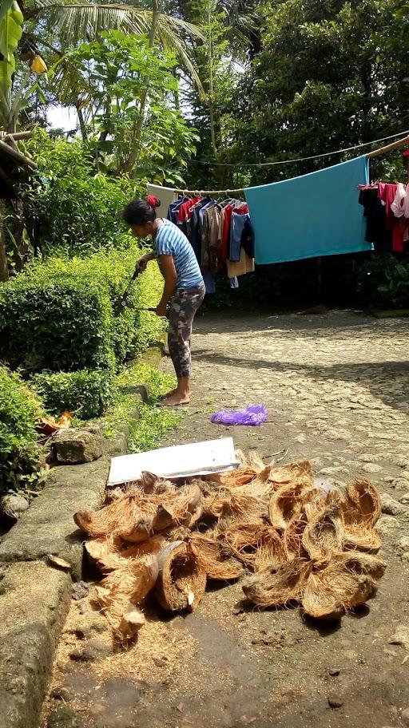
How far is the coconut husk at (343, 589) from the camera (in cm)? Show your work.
Opposite edges: (302, 592), (374, 592)
Actual size ≈ 30.6 cm
Apparent size = 374 - 302 = 72 px
Focal length ≈ 610 px
Distance from the camera = focal length * actual size / apparent size = 610 * 30.6 / 72 = 259.2 cm
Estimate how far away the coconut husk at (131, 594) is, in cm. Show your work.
Opposite edges: (146, 555), (121, 645)
Actual size ≈ 40.2 cm
Apparent size = sqrt((146 - 121)^2 + (645 - 555)^2) = 93 px
Distance from the camera = focal length * actual size / apparent size = 610 * 40.2 / 93 = 263.7 cm
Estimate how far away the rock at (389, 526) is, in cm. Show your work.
Opposite edges: (376, 525), (399, 524)
Actual size ≈ 12.3 cm
Apparent size = sqrt((399 - 376)^2 + (525 - 524)^2) = 23 px
Distance from the camera = focal length * actual size / apparent size = 610 * 12.3 / 23 = 326.2 cm
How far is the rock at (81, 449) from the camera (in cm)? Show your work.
Opposite edges: (51, 446), (105, 446)
Actual size ≈ 33.9 cm
Apparent size = 105 - 51 = 54 px
Distance from the camera = focal length * actual size / apparent size = 610 * 33.9 / 54 = 382.9 cm
